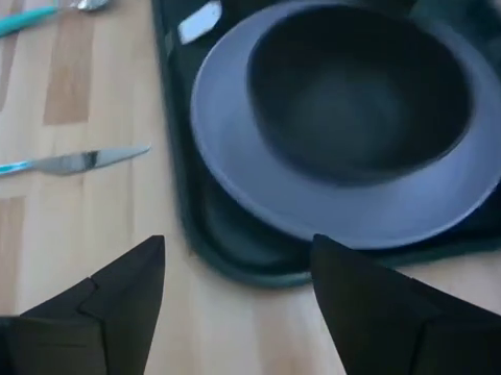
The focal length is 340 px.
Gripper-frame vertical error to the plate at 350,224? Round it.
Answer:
Go 6 centimeters down.
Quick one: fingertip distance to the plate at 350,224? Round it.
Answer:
Looks like 18 centimeters.
